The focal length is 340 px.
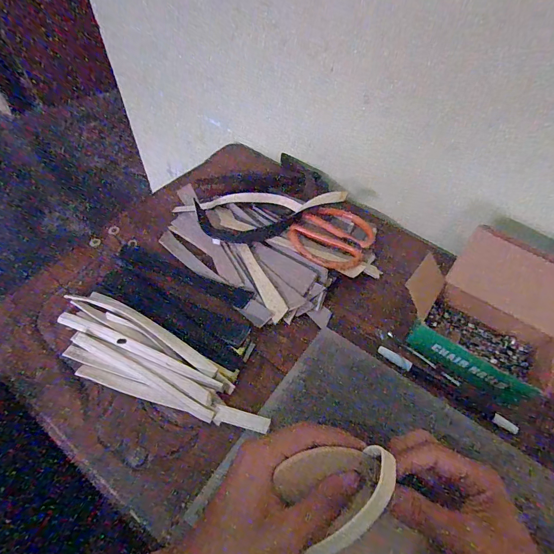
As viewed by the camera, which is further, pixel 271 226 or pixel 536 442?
pixel 271 226

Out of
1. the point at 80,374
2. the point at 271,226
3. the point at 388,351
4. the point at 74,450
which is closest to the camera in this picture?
the point at 74,450

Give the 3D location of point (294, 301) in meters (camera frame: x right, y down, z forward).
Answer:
(0.020, 0.028, 0.383)

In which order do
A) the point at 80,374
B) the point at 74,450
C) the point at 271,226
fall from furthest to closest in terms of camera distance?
the point at 271,226 > the point at 80,374 > the point at 74,450

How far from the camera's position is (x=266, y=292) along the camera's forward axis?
389 millimetres

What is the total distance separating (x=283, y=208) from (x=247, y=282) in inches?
4.51

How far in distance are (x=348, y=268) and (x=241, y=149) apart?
311 mm

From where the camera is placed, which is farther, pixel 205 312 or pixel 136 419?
pixel 205 312

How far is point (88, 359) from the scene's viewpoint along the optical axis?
0.340 meters

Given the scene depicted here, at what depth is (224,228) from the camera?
0.427m

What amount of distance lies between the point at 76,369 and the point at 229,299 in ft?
0.543

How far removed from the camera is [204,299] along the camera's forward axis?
0.388 m

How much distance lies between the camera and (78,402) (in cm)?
32.0

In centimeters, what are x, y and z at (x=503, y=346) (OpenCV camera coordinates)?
(24.6, 7.5, 37.2)

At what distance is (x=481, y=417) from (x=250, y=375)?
229mm

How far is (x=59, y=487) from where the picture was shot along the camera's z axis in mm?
282

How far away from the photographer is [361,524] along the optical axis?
0.211 m

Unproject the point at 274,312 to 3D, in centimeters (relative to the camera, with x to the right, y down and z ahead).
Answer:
(-0.3, 3.9, 37.7)

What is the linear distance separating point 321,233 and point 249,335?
0.526 ft

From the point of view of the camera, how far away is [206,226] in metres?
0.424

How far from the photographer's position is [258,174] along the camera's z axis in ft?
1.718

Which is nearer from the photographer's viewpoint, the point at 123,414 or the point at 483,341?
the point at 123,414

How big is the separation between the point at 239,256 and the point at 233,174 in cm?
16.9
